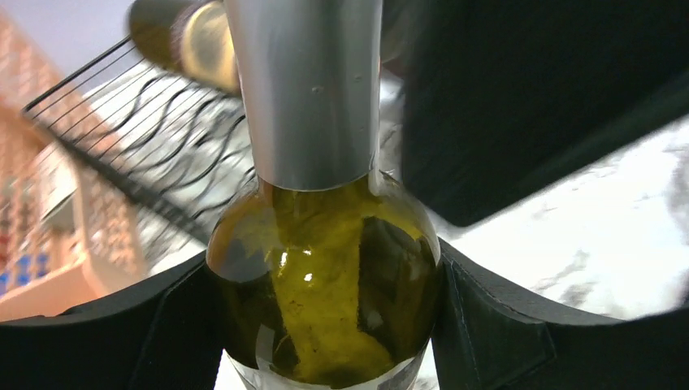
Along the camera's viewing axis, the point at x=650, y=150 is 36.6 cm out.
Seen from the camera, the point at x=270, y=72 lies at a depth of 6.8 cm.
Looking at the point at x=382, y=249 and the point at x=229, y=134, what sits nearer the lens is the point at x=382, y=249.
